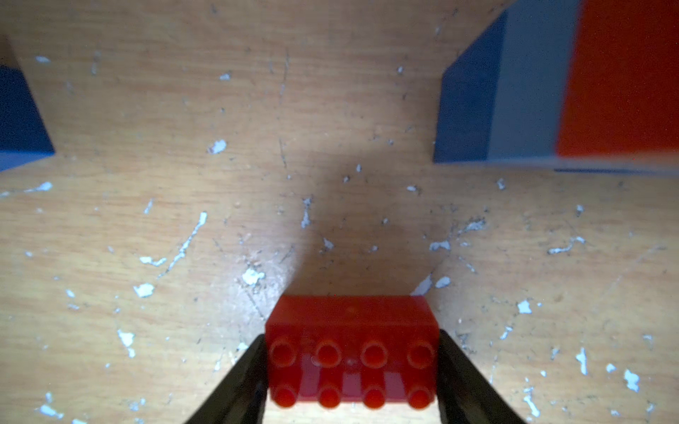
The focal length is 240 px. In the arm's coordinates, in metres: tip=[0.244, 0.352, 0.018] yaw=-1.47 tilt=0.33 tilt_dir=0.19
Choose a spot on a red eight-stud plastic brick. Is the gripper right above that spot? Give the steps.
Red eight-stud plastic brick: pixel (353, 318)
Spot straight below the gripper: (345, 346)
Gap right in the picture ≈ 0.003 m
Gap up in the picture ≈ 0.017 m
Picture right, in the arm's axes = (cos(yaw), sin(yaw)) = (cos(-1.47), sin(-1.47)) = (0.101, -0.995)
Picture up, in the arm's axes = (-sin(yaw), cos(yaw)) = (0.995, 0.101)
Move = gap right × picture right + gap up × picture up = 0.003 × (0.101, -0.995) + 0.017 × (0.995, 0.101) = (0.017, -0.001) m
Target = tip + move = (0.244, 0.352) + (0.017, -0.001) = (0.261, 0.351) m
Length of the move = √(0.017² + (-0.001)²) = 0.017 m
Lined up (within 0.02 m)? 0.017 < 0.02, so yes
